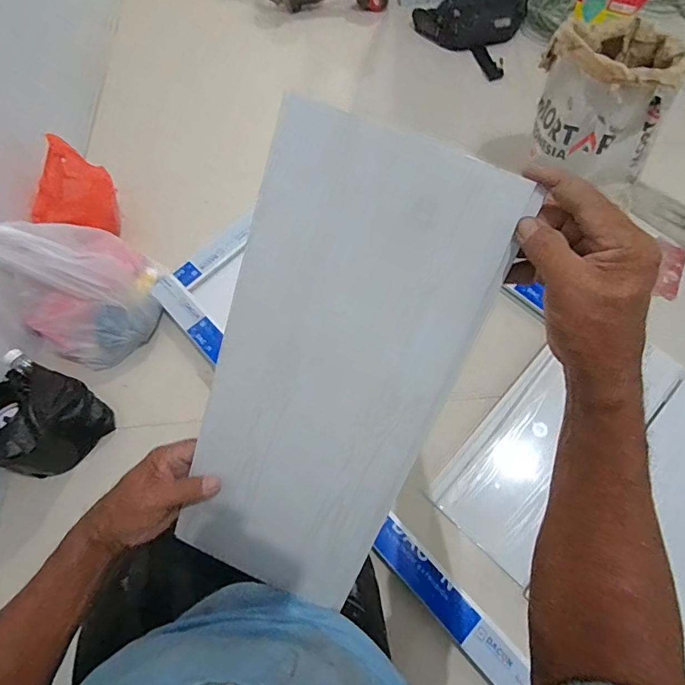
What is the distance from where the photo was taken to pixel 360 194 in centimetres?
37.0

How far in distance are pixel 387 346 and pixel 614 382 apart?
18.5 centimetres

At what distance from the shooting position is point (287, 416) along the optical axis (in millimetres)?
442

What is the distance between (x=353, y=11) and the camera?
129.8cm

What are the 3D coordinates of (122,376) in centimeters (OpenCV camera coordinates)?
(-46.1, 7.0, 94.9)

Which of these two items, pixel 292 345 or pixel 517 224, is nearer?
pixel 517 224

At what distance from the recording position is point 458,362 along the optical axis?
14.70 inches

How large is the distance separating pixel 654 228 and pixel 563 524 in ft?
2.842

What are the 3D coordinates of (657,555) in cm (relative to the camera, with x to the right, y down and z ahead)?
(21.8, 14.7, 30.0)

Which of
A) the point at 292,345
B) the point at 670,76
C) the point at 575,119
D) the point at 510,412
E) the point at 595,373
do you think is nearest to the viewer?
the point at 595,373

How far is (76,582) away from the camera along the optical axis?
0.423 meters

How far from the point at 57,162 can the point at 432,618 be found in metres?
1.110

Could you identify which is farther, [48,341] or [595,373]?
[48,341]

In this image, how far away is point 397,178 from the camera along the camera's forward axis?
13.84 inches

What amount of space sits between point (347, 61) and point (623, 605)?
1549mm

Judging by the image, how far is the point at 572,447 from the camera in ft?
1.054

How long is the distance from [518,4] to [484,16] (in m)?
0.098

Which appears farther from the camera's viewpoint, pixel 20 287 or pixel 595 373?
pixel 20 287

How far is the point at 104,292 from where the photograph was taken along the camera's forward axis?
3.077 feet

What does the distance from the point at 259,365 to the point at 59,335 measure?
733 millimetres

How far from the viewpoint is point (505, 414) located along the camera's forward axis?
0.811 meters

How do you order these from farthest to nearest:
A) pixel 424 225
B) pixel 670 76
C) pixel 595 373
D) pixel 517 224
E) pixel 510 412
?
pixel 510 412 > pixel 670 76 > pixel 424 225 > pixel 517 224 > pixel 595 373

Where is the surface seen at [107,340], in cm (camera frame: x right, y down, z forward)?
(-47.5, -0.5, 91.4)
